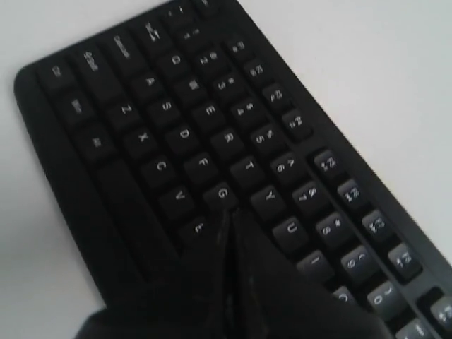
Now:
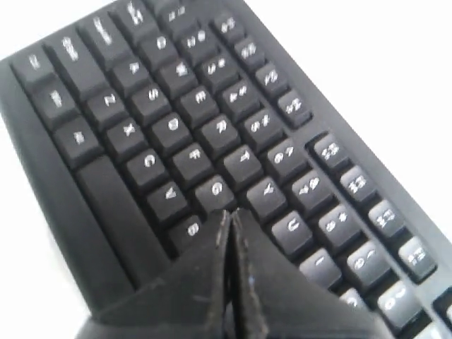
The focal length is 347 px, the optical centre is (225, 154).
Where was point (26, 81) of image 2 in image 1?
[49, 89]
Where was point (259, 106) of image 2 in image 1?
[264, 120]
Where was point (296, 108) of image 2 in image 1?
[299, 124]
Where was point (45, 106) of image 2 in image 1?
[66, 113]
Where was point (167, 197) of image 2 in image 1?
[177, 199]
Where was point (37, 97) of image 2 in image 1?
[58, 104]
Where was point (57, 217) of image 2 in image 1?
[74, 215]
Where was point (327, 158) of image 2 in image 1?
[325, 170]
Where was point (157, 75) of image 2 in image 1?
[171, 89]
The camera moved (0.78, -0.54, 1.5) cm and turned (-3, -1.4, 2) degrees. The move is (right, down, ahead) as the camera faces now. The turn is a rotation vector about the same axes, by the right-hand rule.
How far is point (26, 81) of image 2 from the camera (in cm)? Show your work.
In image 1: (49, 89)
Lens distortion: small
Without the rotation = (49, 89) rotated by (3, 1.4, -2) degrees = (55, 77)
Disparity in x = 55 - 26 = 29 px
Pixels from centre = 55 - 225 = -170 px
Depth = (focal length * move right - pixels from centre * move ahead) / disparity = (347 * 0.78 - (-170) * 1.5) / 29 = (270.66 - (-255)) / 29 = 525.66 / 29 = 18.1 cm
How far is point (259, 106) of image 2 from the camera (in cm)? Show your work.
In image 1: (264, 120)
Lens distortion: small
Without the rotation = (264, 120) rotated by (3, 1.4, -2) degrees = (271, 100)
Disparity in x = 271 - 259 = 12 px
Pixels from centre = 271 - 225 = 46 px
Depth = (focal length * move right - pixels from centre * move ahead) / disparity = (347 * 0.78 - 46 * 1.5) / 12 = (270.66 - 69) / 12 = 201.66 / 12 = 16.8 cm
